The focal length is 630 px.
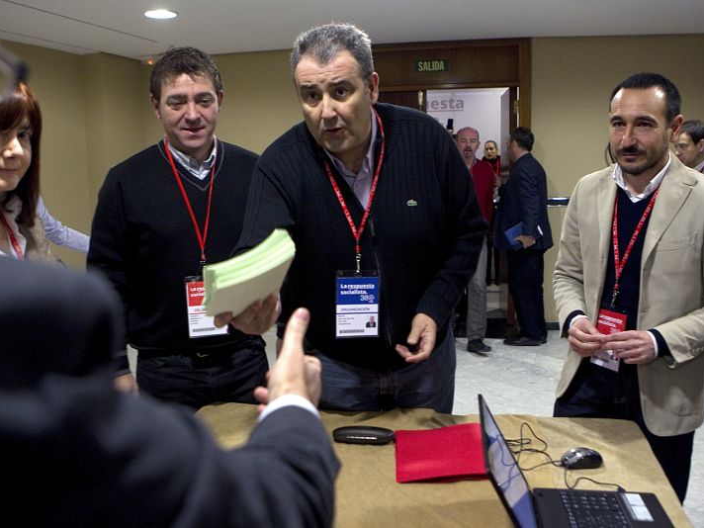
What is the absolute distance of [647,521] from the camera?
122 centimetres

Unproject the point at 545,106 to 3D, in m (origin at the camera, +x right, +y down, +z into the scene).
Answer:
(1.80, -1.47, 5.86)

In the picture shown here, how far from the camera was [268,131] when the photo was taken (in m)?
6.53

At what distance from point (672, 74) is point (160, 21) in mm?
4485

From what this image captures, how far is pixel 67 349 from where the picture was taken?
40 cm

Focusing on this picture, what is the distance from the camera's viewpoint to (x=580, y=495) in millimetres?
1309

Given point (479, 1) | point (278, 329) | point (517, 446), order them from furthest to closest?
point (479, 1)
point (278, 329)
point (517, 446)

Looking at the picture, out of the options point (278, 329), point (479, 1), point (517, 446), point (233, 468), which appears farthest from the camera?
point (479, 1)

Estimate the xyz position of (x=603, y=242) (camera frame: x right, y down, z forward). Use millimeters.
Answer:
(785, -66, 1959)

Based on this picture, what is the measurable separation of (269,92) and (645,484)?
5.75 meters

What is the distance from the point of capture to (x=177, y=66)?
6.84 feet

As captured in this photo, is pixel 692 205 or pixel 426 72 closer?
pixel 692 205

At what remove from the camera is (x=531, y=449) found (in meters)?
1.54

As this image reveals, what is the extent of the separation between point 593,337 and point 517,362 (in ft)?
10.4

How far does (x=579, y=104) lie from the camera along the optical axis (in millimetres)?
5821

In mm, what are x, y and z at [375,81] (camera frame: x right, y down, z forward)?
(69, -540, 1851)

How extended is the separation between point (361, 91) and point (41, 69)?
5253 mm

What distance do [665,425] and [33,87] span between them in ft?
19.5

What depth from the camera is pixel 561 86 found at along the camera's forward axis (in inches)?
229

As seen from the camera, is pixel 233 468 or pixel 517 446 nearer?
pixel 233 468

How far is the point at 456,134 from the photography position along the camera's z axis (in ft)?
22.4

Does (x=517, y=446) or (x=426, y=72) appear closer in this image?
(x=517, y=446)

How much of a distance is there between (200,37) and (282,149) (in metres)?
4.18
